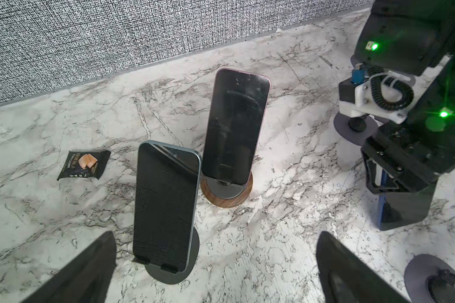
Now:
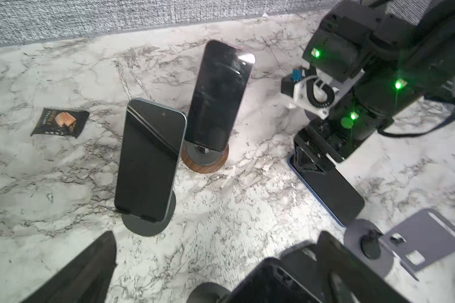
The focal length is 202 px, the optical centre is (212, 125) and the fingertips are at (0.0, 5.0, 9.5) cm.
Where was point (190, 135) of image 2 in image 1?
[208, 168]
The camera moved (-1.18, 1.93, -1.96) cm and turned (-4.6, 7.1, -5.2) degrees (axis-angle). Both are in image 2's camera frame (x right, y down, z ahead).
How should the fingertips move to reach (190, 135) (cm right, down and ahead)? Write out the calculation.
Match in image 1: (208, 168)
Lens distortion: small, but non-square pixels can throw off triangulation
Depth ≈ 30.9 cm
Right of the camera = (x - centre x) × depth / focal length = (190 - 212) × 30.9 / 202 = -3.4 cm
Down from the camera = (y - centre y) × depth / focal length = (135 - 125) × 30.9 / 202 = 1.5 cm
From the fingertips = (right, down, depth) - fingertips = (-3.4, 1.5, 30.9) - (0.0, 5.0, 9.5) = (-3.4, -3.5, 21.4) cm
Would closing now pinch that exact spot? no
